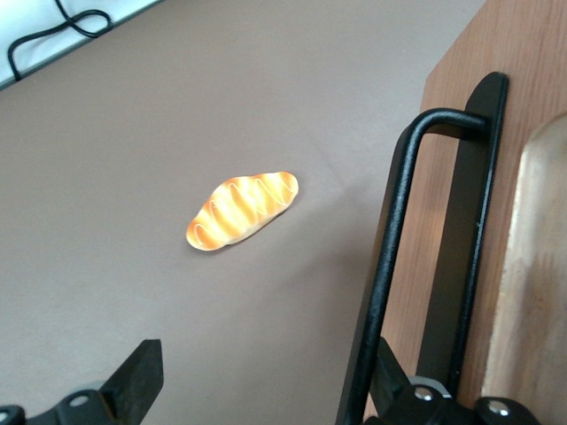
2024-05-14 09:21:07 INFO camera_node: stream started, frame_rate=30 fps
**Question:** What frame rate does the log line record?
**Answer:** The recorded frame rate is 30 fps.

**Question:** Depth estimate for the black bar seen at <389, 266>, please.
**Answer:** About 126 mm

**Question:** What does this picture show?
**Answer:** A bread roll, possibly a toy, lies on a plain grey-beige surface beside a wooden panel with a black handle, with dark gripper parts at the bottom edge.

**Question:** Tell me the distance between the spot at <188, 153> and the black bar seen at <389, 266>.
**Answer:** About 326 mm

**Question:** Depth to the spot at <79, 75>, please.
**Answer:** About 411 mm

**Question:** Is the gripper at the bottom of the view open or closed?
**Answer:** Open

